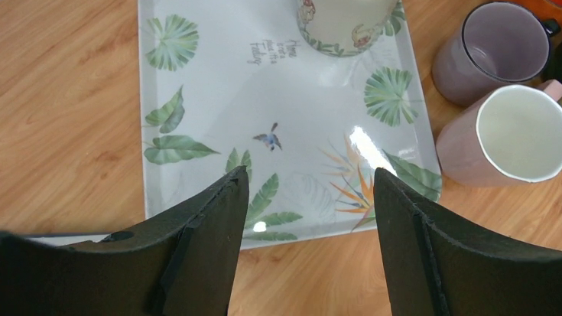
To move the mug located at (504, 145) farther from the frame's centre, would a right or left pan of the camera help?
left
If the photo were a map with north at the top, would the mug located at (504, 145) be north of the dark handle located at (551, 25)?
no
